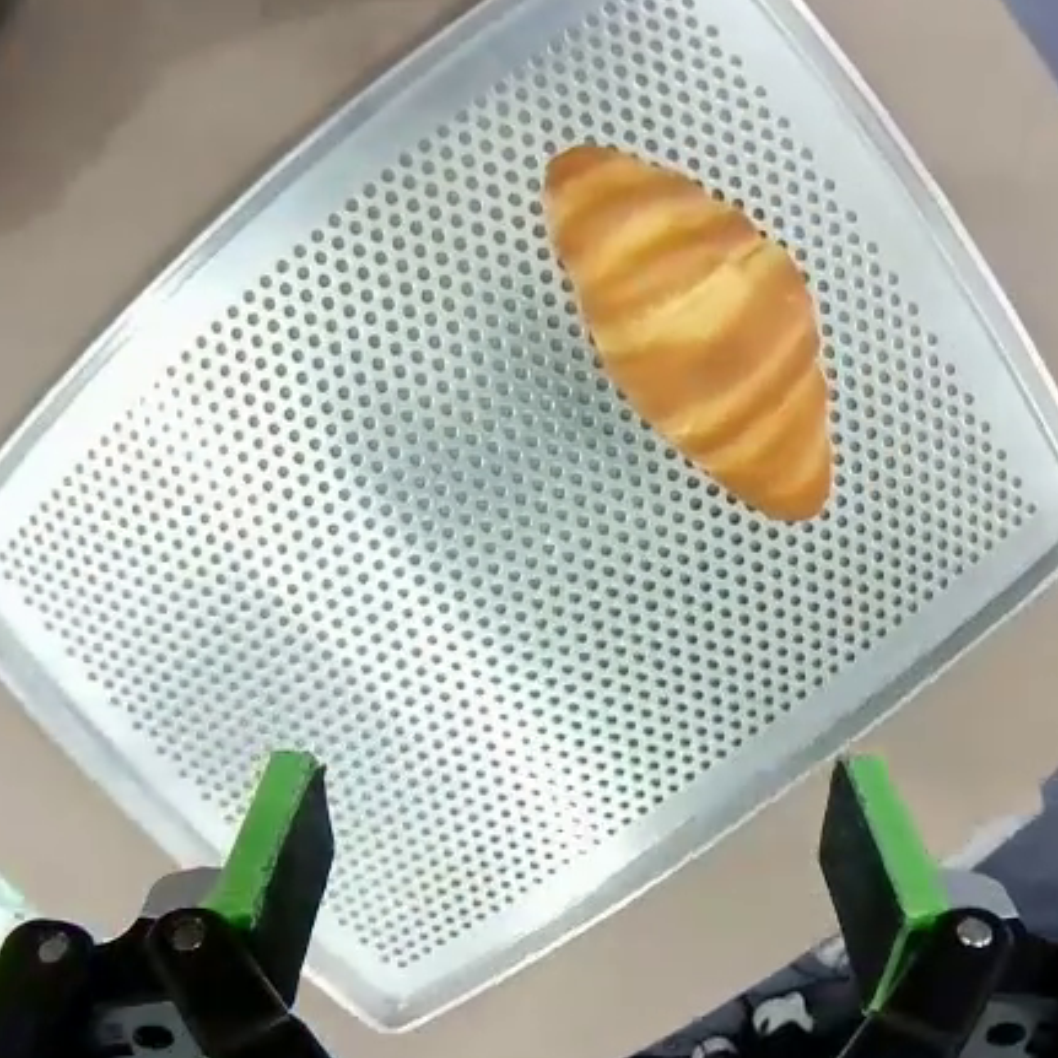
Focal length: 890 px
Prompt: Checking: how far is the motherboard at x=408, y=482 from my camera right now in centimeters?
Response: I can't spot any motherboard.

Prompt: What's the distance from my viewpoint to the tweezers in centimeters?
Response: I can't tell, because I don't see any tweezers.

Prompt: Point to a golden croissant, then give the depth in centimeters.
Response: x=695, y=330, 25.8 cm

Prompt: At which pixel can you see the perforated metal tray, and how far away, in centimeters?
Response: x=403, y=651, 33.2 cm

